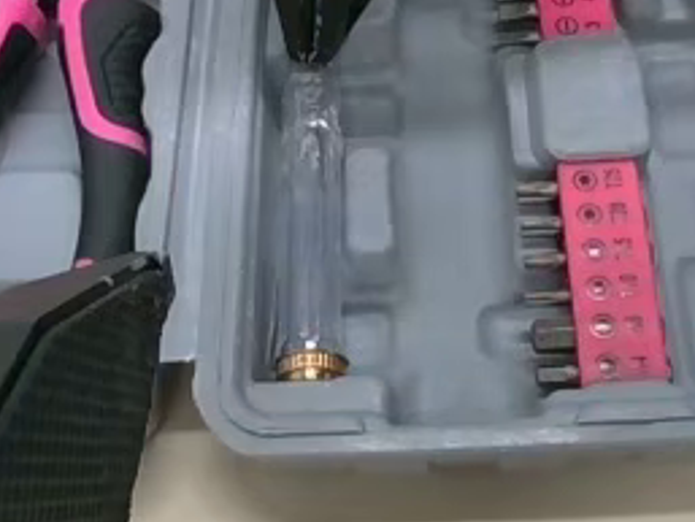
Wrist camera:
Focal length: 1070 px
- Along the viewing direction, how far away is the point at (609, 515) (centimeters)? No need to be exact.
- 19 centimeters.
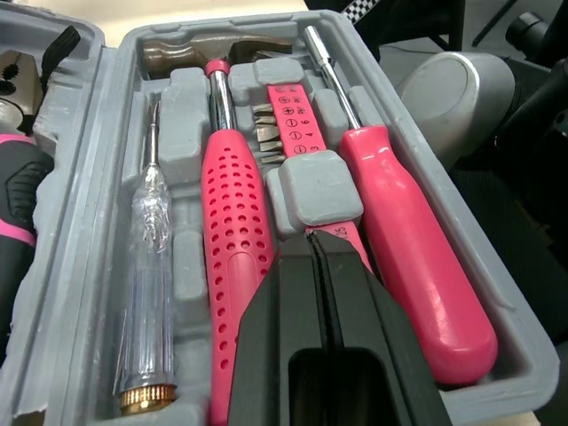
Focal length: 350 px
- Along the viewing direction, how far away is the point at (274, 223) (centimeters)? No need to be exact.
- 12 centimeters.
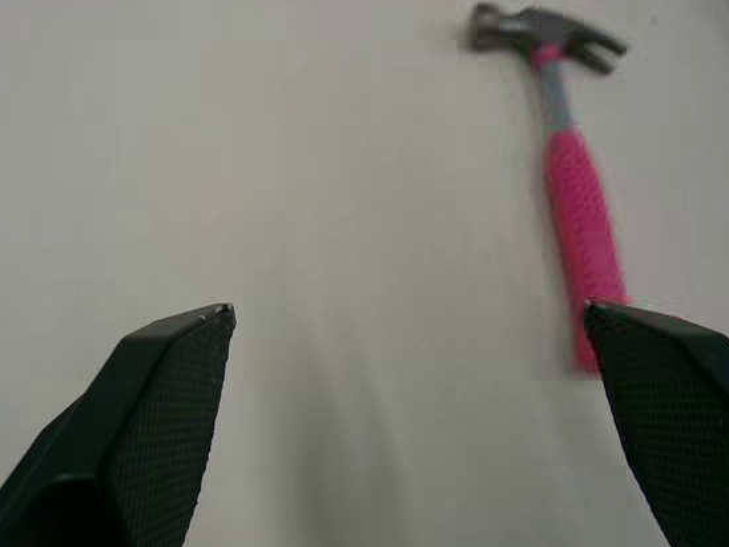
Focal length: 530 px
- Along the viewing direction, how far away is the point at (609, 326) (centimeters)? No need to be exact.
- 9 centimeters.
